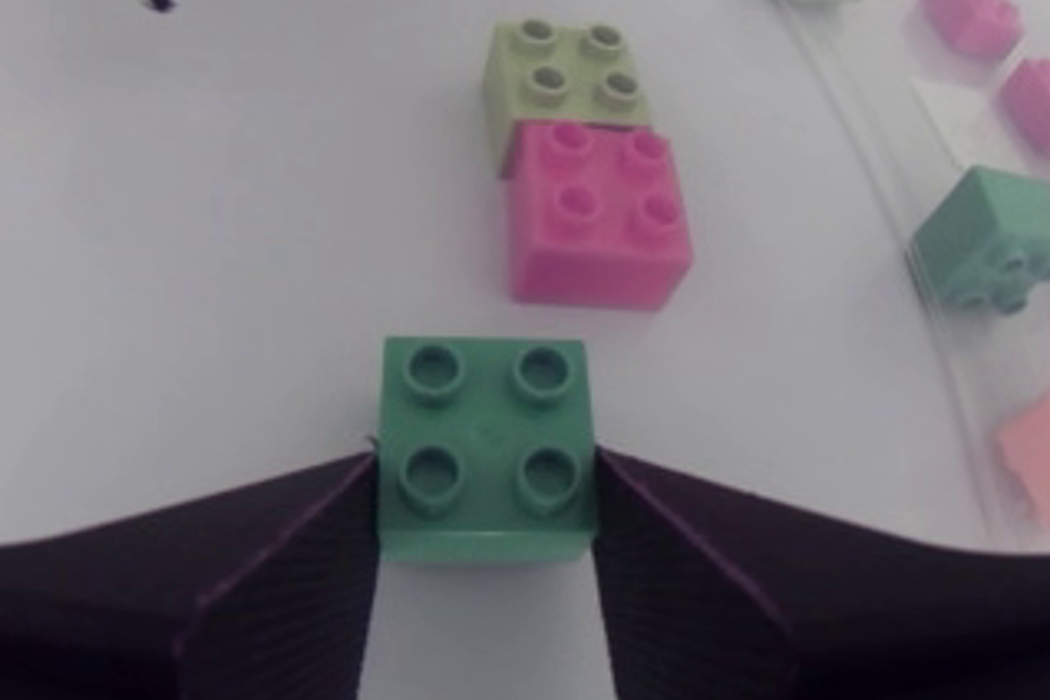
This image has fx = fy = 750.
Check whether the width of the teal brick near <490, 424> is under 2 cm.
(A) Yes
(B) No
B
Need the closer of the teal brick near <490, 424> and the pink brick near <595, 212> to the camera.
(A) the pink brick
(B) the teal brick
B
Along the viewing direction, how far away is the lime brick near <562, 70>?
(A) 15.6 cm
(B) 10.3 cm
A
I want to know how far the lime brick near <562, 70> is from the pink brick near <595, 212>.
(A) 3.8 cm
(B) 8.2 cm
A
